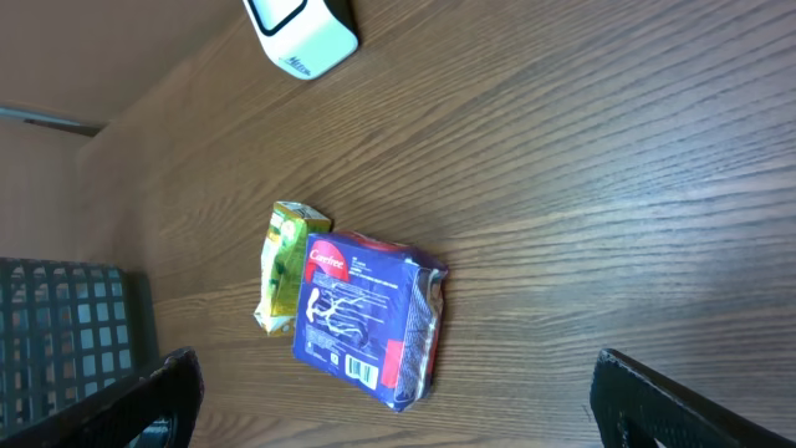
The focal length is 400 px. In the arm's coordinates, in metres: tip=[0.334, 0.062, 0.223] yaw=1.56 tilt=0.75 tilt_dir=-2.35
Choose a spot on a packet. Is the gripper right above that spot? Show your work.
Packet: pixel (371, 281)
Where the gripper would land: (577, 290)
Error right in the image ≈ -0.142 m
Error up in the image ≈ 0.002 m
Image right, in the arm's axes = (cos(yaw), sin(yaw)) = (cos(1.56), sin(1.56)) = (0.011, 1.000)
Image up, in the arm's axes = (-sin(yaw), cos(yaw)) = (-1.000, 0.011)
Move = error right · image right + error up · image up = -0.142 · (0.011, 1.000) + 0.002 · (-1.000, 0.011) = (-0.004, -0.142) m
Goal = tip + move = (0.334, 0.062) + (-0.004, -0.142) = (0.330, -0.080) m
Distance to move = √((-0.004)² + (-0.142)²) = 0.142 m
Lined up (within 0.02 m)? 0.142 ≥ 0.02, so no
